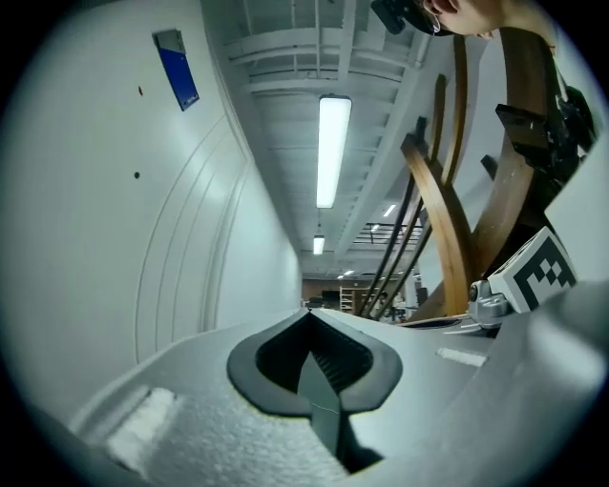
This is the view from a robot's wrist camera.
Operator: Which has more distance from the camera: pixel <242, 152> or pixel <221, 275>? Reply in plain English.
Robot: Looks like pixel <242, 152>.
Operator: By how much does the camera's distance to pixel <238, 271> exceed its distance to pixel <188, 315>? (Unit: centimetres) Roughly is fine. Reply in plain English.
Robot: Roughly 40 centimetres.
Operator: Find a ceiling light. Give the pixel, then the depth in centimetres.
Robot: <333, 142>, 85 centimetres
